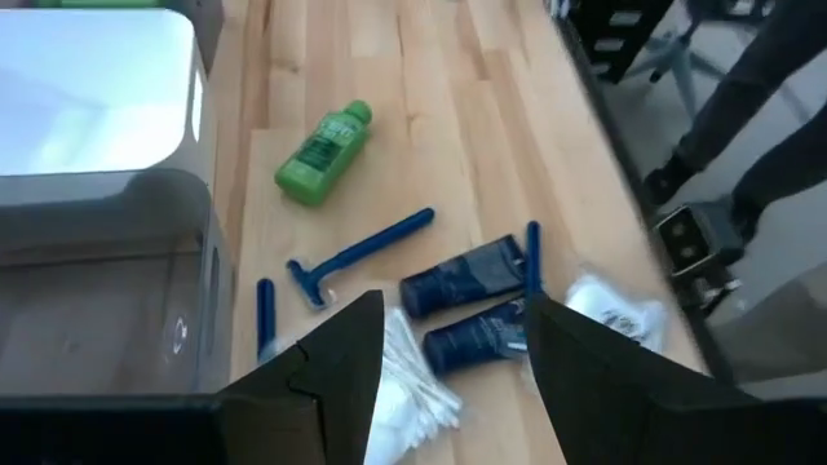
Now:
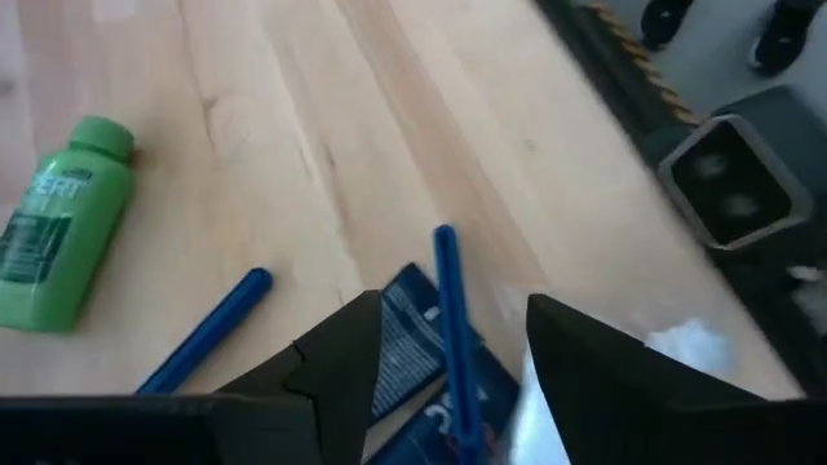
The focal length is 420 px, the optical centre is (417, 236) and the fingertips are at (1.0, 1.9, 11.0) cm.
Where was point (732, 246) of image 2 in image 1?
[679, 273]
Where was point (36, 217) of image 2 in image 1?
[328, 140]
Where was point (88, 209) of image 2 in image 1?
[349, 146]
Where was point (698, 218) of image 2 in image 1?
[668, 256]
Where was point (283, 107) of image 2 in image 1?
[453, 134]
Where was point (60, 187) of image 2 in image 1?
[342, 130]
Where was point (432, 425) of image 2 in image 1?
[512, 309]
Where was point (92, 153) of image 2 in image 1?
[357, 119]
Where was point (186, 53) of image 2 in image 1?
[401, 87]
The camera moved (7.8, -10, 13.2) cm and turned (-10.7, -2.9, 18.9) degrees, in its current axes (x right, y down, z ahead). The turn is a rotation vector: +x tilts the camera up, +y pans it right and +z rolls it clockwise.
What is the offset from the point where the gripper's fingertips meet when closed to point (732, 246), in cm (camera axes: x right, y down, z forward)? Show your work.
Same point in image 1: (679, 273)
Lens distortion: small
Corrected for the turn = (679, 273) rotated by (10.7, 2.9, -18.9) degrees = (700, 100)
Shift in y = 100 - 246 = -146 px
Pixels from centre = 100 - 236 = -136 px
Depth = (focal length * move down - pixels from centre * move ahead) / shift = (420 * (-10) - (-136) * 13.2) / (-146) = (-4200 - (-1795.2)) / (-146) = -2404.8 / (-146) = 16.5 cm
Right of the camera ~ 12.6 cm
Down from the camera ~ 0.4 cm
Offset = (right, down, depth) - fingertips = (12.6, 0.4, 16.5) - (1.0, 1.9, 11.0) = (11.6, -1.5, 5.5) cm
Between the fingers? no
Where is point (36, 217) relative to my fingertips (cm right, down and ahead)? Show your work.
Same point in image 1: (328, 140)
Lens distortion: small
Corrected for the turn = (328, 140) rotated by (10.7, 2.9, -18.9) degrees = (305, 89)
Shift in x = 305 - 36 = 269 px
Pixels from centre = 305 - 417 = -112 px
Depth = (focal length * move right - pixels from centre * move ahead) / shift = (420 * 7.8 - (-112) * 13.2) / 269 = (3276 - (-1478.4)) / 269 = 4754.4 / 269 = 17.7 cm
Right of the camera ~ -16.3 cm
Down from the camera ~ -0.8 cm
Offset = (right, down, depth) - fingertips = (-16.3, -0.8, 17.7) - (1.0, 1.9, 11.0) = (-17.3, -2.7, 6.7) cm
Between the fingers? no
